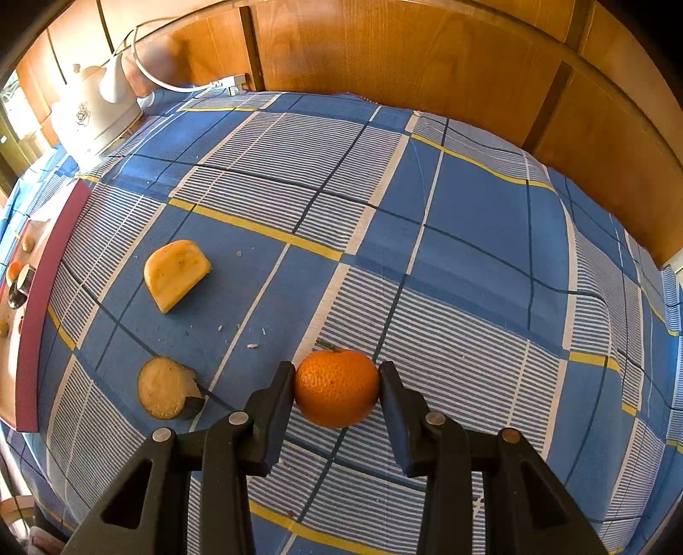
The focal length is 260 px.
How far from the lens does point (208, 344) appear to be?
141mm

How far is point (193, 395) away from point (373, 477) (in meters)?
0.10

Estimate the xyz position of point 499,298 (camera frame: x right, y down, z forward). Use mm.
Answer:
(107, 0, 148)

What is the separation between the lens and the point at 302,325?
0.476 feet

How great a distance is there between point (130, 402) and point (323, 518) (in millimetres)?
138

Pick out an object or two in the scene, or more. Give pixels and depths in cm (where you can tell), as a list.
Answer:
- yellow wedge (175, 275): 13.5 cm
- orange mandarin (337, 386): 9.9 cm
- white electric kettle (96, 115)
- blue checked cloth (469, 239): 16.5 cm
- wooden panelled wall (405, 51)

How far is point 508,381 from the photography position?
12.9cm

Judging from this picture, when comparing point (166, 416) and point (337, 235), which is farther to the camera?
point (337, 235)

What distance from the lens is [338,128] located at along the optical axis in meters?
0.21

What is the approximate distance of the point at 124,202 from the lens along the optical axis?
0.19 metres

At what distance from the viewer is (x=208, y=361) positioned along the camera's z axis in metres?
0.14

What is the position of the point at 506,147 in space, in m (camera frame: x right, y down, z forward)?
(0.188, -0.166, 0.209)

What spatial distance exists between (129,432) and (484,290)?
251mm

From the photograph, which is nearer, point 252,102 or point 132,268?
point 132,268

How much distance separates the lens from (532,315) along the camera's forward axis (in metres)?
0.14

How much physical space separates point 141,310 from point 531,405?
0.27 m

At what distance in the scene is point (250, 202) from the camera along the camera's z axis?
181 millimetres

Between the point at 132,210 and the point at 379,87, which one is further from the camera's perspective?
the point at 379,87
